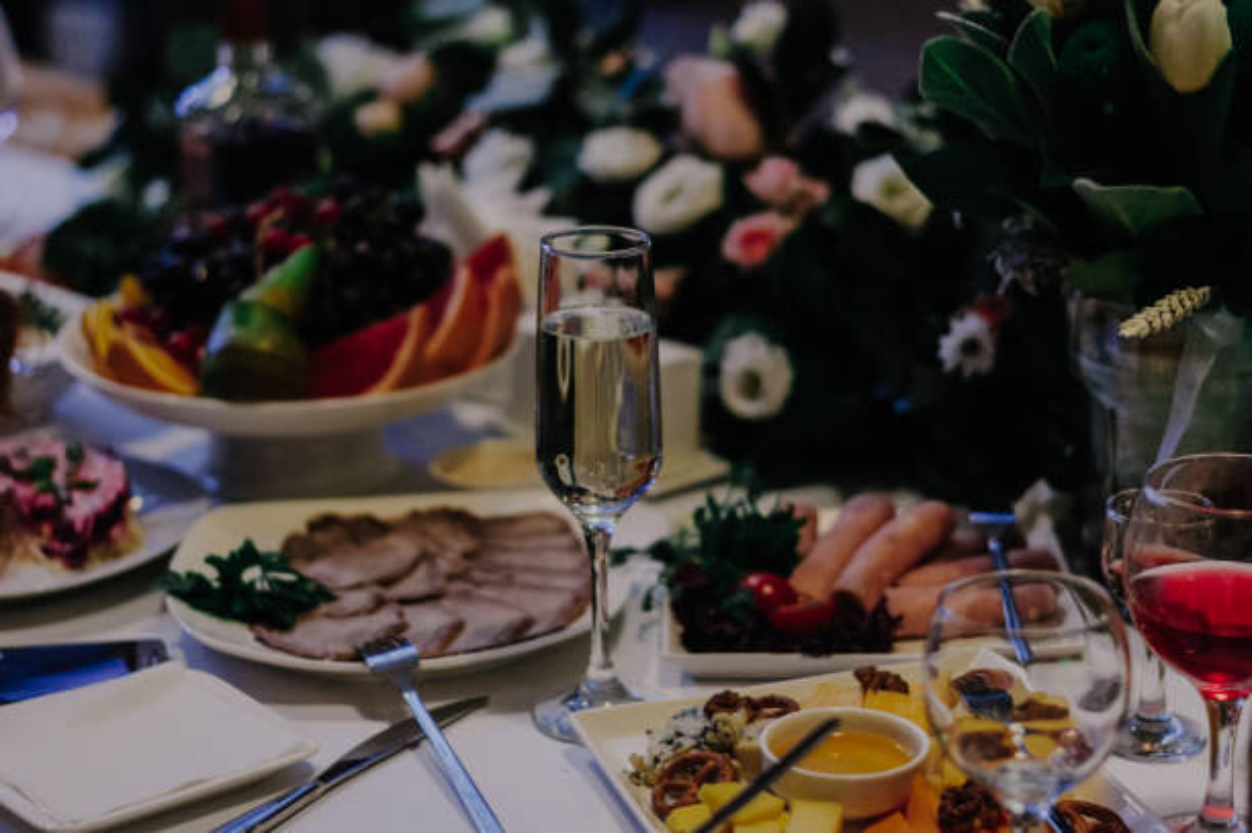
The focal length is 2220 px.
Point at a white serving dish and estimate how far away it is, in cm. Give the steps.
Location: (297, 512)
Edges: (166, 598), (665, 533)
Size in pixels = √((665 − 166)² + (598 − 533)²) = 503 px
True size ≈ 26.5 cm
Depth = focal length × true size / size in pixels = 2220 × 26.5 / 503 = 117.0 cm
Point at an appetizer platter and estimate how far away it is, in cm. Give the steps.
Location: (391, 578)
Edges: (166, 586), (665, 529)
Size in pixels = √((665 − 166)² + (586 − 529)²) = 502 px
True size ≈ 25.1 cm
Depth = focal length × true size / size in pixels = 2220 × 25.1 / 502 = 111.0 cm
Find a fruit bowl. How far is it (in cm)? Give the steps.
Location: (287, 428)
Edges: (62, 363), (500, 379)
Size in pixels = √((500 − 62)² + (379 − 363)²) = 438 px
True size ≈ 25.4 cm
Depth = focal length × true size / size in pixels = 2220 × 25.4 / 438 = 128.7 cm
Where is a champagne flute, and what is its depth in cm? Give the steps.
Location: (596, 412)
Edges: (575, 739), (600, 228)
Size in pixels = √((600 − 575)² + (739 − 228)²) = 512 px
True size ≈ 22.3 cm
Depth = focal length × true size / size in pixels = 2220 × 22.3 / 512 = 96.7 cm
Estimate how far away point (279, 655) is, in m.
1.036
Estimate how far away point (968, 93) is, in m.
1.047
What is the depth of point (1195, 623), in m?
0.870
